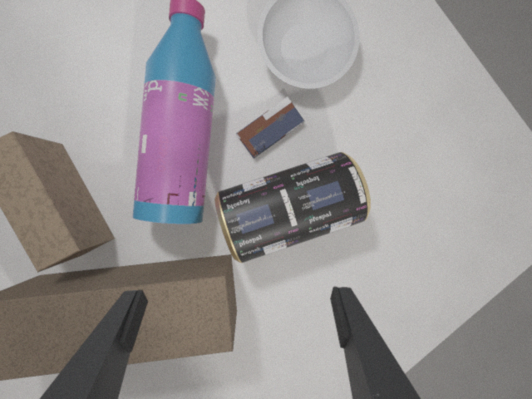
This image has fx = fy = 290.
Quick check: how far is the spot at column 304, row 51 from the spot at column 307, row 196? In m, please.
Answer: 0.16 m
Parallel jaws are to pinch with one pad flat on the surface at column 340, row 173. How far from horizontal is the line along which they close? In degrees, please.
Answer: 61 degrees
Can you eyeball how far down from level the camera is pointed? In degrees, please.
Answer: 86 degrees
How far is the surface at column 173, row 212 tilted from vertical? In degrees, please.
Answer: 70 degrees
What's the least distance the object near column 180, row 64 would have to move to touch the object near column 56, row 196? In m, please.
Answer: 0.04 m
